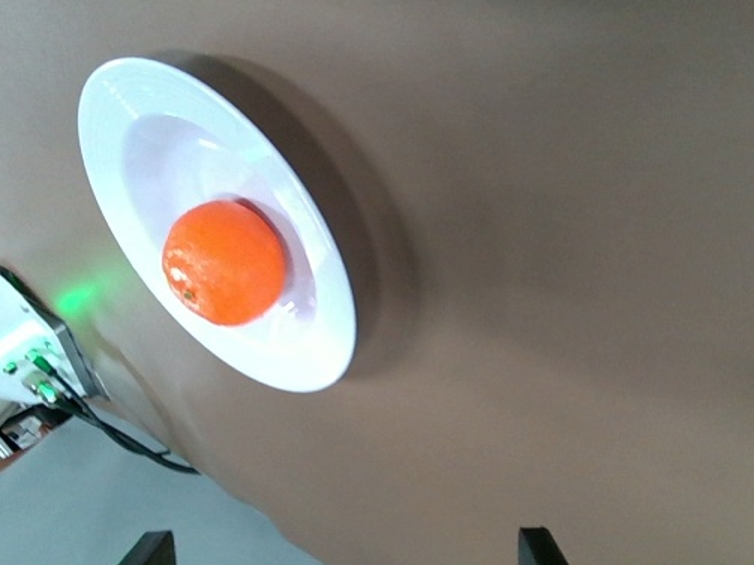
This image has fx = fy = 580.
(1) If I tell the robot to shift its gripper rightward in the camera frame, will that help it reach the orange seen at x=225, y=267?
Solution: no
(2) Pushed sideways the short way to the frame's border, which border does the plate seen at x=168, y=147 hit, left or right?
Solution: left
